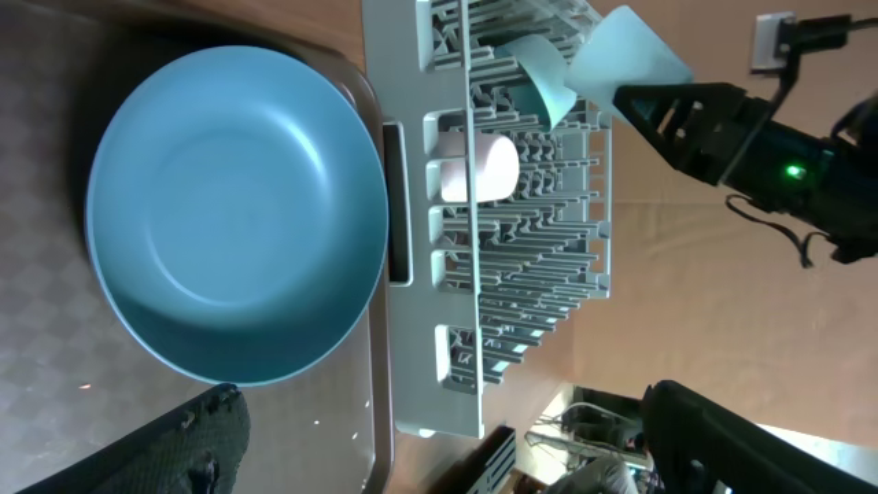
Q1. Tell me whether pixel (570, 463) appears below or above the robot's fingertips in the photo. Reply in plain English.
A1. In the photo, pixel (570, 463) is below the robot's fingertips.

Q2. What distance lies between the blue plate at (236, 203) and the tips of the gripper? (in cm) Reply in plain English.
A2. Distance from the fingertips to the blue plate: 25.5cm.

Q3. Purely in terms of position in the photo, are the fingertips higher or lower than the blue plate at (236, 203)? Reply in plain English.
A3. The fingertips are lower in the photo.

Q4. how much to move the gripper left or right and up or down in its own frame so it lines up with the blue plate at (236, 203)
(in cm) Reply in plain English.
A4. You'd move 13.9cm left and 3.3cm down.

